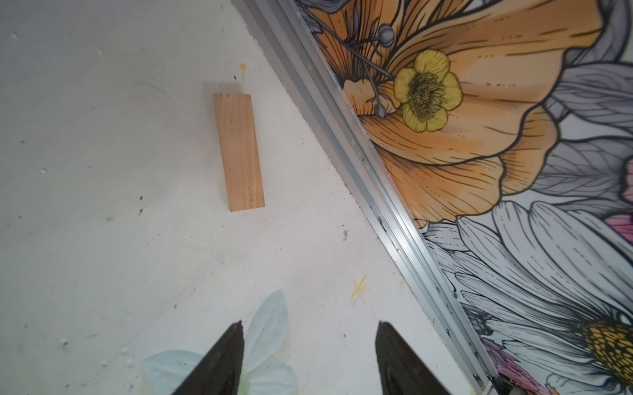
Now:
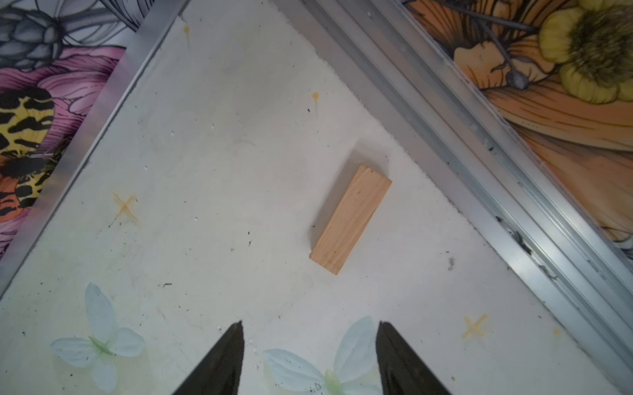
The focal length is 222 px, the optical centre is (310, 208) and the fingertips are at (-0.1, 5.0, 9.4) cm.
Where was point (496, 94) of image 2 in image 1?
[367, 120]
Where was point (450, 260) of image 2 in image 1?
[345, 232]
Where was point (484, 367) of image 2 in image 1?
[364, 319]
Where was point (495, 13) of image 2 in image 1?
[373, 60]
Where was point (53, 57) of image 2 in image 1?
out of view
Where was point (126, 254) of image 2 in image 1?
out of view
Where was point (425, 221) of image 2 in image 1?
[328, 199]
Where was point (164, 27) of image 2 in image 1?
out of view
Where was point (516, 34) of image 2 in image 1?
[383, 78]
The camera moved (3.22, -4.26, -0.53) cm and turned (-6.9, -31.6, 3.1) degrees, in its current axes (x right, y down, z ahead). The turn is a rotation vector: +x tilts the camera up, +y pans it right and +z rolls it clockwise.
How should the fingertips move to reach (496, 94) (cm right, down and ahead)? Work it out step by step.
In image 1: (367, 120)
Lens distortion: small
With the camera's turn undone = (367, 120) rotated by (6.9, 31.6, -3.1) degrees = (543, 34)
Shift in y = 34 - 94 = -60 px
Pixels from centre = 34 - 208 = -174 px
Depth = (focal length · move down - pixels from centre · move ahead) / shift = (222 · (-4.26) - (-174) · (-0.53)) / (-60) = (-945.72 - 92.22) / (-60) = -1037.94 / (-60) = 17.3 cm
Right of the camera ≈ 14.5 cm
Down from the camera ≈ -8.4 cm
From the fingertips = (right, down, depth) - fingertips = (14.5, -8.4, 17.3) - (-0.1, 5.0, 9.4) = (14.6, -13.4, 7.9) cm
Would closing now pinch that exact spot? no
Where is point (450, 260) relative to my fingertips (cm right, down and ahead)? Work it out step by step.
In image 1: (345, 232)
Lens distortion: small
With the camera's turn undone = (345, 232) rotated by (6.9, 31.6, -3.1) degrees = (500, 201)
Shift in y = 201 - 260 = -59 px
Pixels from centre = 201 - 208 = -7 px
Depth = (focal length · move down - pixels from centre · move ahead) / shift = (222 · (-4.26) - (-7) · (-0.53)) / (-59) = (-945.72 - 3.71) / (-59) = -949.43 / (-59) = 16.1 cm
Right of the camera ≈ 10.2 cm
Down from the camera ≈ 3.5 cm
From the fingertips = (right, down, depth) - fingertips = (10.2, 3.5, 16.1) - (-0.1, 5.0, 9.4) = (10.3, -1.5, 6.7) cm
Would closing now pinch that exact spot? no
